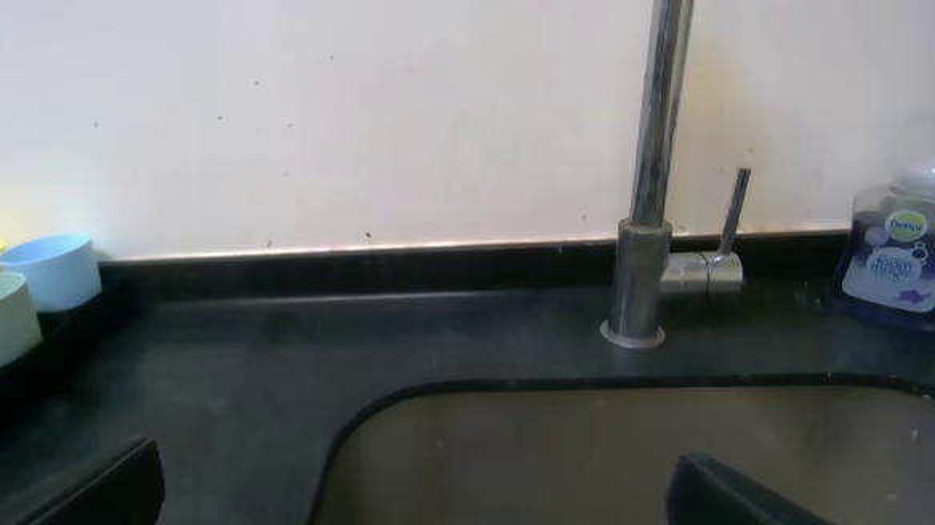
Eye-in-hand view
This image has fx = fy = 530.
### With pixel x growing to the right, is the faucet's x-coordinate smaller or larger than the gripper's in the camera image?
larger

### If someone wants to set a spoon beside the faucet on the side opposite the gripper, which side, left or right, in the camera's view should they use?
right

